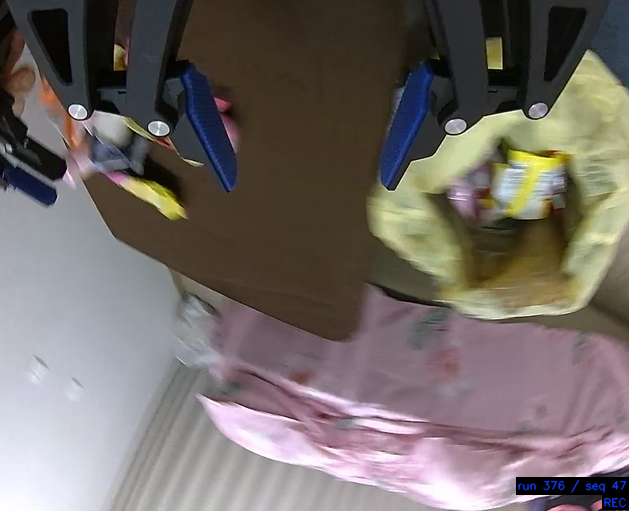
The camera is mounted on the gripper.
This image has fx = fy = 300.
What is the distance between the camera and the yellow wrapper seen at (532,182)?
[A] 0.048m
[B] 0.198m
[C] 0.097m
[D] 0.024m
[B] 0.198m
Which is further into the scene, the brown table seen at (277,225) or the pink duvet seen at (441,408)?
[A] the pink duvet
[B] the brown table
[A] the pink duvet
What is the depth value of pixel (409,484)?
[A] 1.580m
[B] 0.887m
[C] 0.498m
[C] 0.498m
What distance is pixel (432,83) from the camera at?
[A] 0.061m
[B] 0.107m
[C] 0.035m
[A] 0.061m
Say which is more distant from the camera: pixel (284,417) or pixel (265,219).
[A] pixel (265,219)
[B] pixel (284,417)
[B] pixel (284,417)
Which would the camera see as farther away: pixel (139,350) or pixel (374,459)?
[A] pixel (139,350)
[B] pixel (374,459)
[A] pixel (139,350)
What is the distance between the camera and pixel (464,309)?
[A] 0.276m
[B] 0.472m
[A] 0.276m
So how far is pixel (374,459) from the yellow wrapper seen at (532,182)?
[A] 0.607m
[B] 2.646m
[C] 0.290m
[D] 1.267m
[A] 0.607m
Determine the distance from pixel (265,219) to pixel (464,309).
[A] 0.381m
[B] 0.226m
[B] 0.226m
